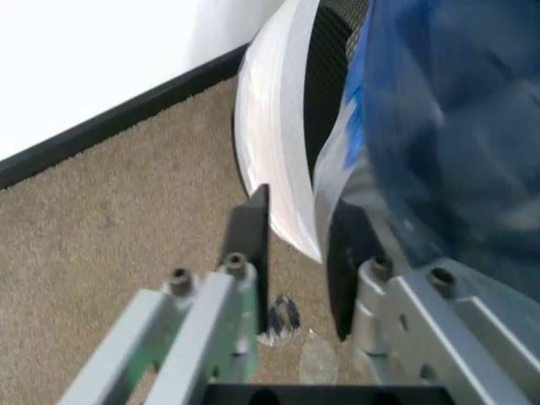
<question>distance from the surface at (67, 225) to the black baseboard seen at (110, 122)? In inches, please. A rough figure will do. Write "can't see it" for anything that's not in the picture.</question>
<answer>6 inches</answer>
